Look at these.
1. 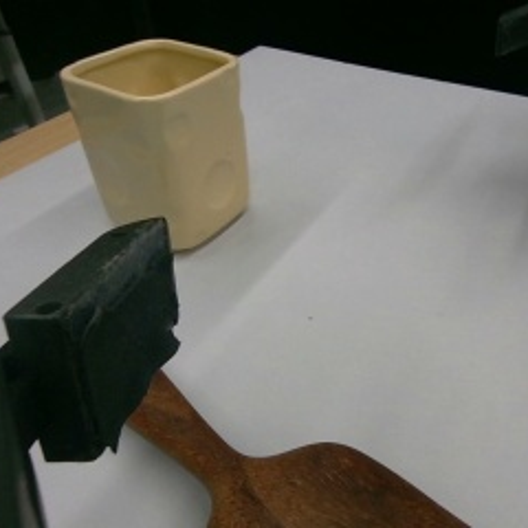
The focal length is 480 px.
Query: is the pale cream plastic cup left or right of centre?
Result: Left.
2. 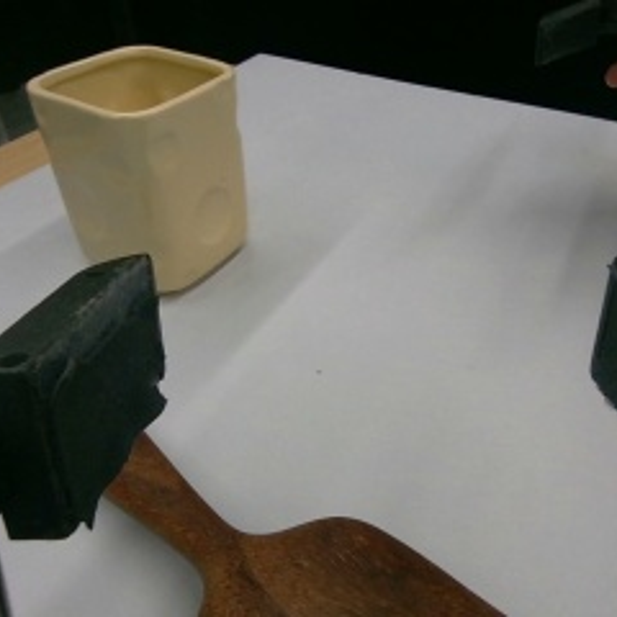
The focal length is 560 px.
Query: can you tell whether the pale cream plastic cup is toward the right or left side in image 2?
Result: Left.
